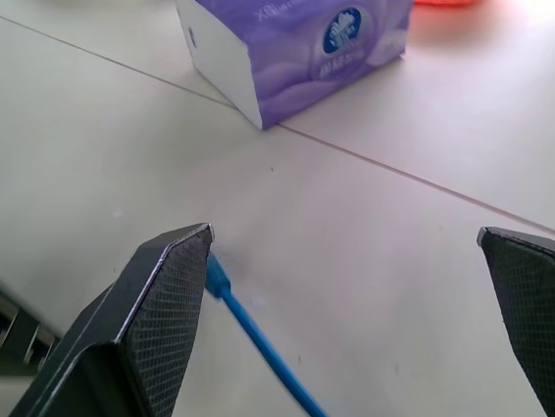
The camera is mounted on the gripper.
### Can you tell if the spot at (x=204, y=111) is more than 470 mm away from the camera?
Nope

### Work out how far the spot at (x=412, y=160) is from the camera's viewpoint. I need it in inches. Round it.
~8 in

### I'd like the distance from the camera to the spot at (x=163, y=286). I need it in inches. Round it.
~3 in

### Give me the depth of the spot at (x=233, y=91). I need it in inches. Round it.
~10 in

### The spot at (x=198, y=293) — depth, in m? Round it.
~0.09 m

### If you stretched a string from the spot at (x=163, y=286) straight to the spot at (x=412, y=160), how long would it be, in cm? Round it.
~18 cm

